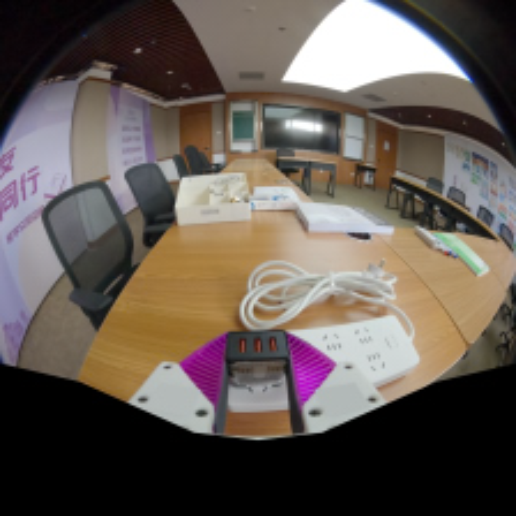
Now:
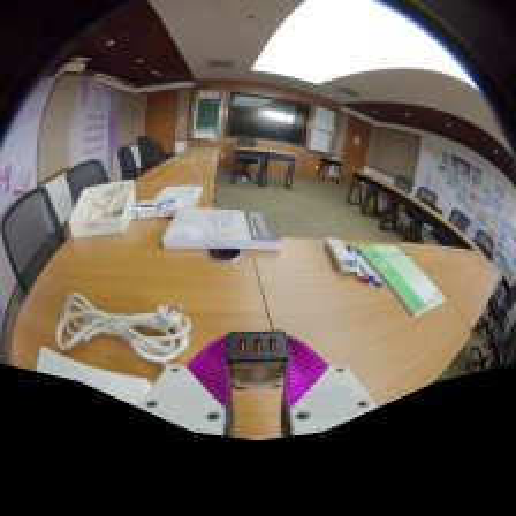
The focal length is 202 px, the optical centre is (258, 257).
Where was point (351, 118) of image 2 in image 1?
[378, 123]
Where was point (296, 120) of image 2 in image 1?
[325, 129]
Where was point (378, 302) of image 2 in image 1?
[459, 267]
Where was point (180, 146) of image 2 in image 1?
[219, 158]
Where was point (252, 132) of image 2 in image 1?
[287, 143]
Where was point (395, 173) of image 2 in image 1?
[425, 176]
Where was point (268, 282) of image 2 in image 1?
[401, 253]
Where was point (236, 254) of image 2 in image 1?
[368, 236]
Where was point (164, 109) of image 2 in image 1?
[198, 122]
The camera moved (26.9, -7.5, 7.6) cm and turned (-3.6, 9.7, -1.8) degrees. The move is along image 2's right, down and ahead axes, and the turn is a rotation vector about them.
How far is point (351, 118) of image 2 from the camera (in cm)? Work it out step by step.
Match in image 1: (378, 123)
Lens distortion: too large to triangulate
Estimated depth ~ 468.9 cm
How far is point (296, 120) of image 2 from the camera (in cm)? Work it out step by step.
Match in image 1: (325, 129)
Lens distortion: too large to triangulate
Estimated depth ~ 458.7 cm
